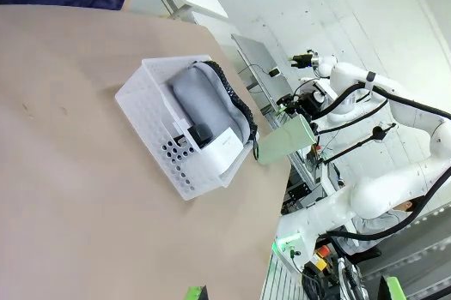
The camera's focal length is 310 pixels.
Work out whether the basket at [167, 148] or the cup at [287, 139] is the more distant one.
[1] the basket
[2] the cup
2
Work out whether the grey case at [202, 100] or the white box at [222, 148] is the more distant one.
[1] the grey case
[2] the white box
1
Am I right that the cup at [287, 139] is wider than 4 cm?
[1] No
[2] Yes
2
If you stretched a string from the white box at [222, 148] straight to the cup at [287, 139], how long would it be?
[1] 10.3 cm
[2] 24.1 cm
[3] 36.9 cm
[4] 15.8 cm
3
